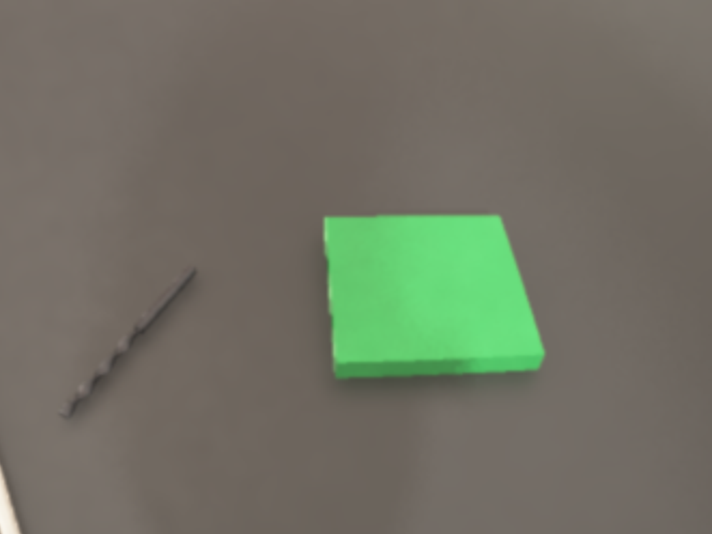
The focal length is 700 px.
1. Length of the straight line joining the tile located at (426, 298) and the point at (239, 13), in inches?
8.0 inches
2. Give the depth of the tile located at (426, 298) relative to the camera. (in inches)
7.5 inches
3. Give me the direct distance from the point at (97, 29) to the point at (177, 451). (in inches)
9.3 inches
4. Identify the one closer to the camera: the point at (177, 451) or the point at (239, 13).
the point at (177, 451)
5. is the point at (261, 494) closer than 10 inches to the camera
Write 1 for yes and 0 for no.
1
6. What is the distance between the camera and the point at (515, 212), in inches?
9.1 inches
7. Measure the point at (454, 317) to the point at (515, 212), straight line. (in inches)
2.4 inches
